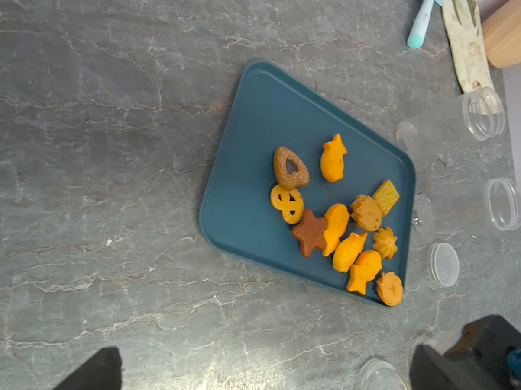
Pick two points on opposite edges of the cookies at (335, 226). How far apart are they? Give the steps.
Physical size ≈ 5.1 cm
Opposite edges: (335, 248), (337, 204)
Size in the image = √((337 - 335)² + (248 - 204)²) = 44 px
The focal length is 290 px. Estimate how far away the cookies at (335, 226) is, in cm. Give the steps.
Depth = focal length · physical size / size in the image = 290 · 5.1 / 44 = 33.6 cm
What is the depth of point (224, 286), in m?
0.30
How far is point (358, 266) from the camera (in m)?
0.37
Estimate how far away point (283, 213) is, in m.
0.33
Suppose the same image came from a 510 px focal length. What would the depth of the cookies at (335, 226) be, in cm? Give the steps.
Depth = focal length · physical size / size in the image = 510 · 5.1 / 44 = 59.1 cm
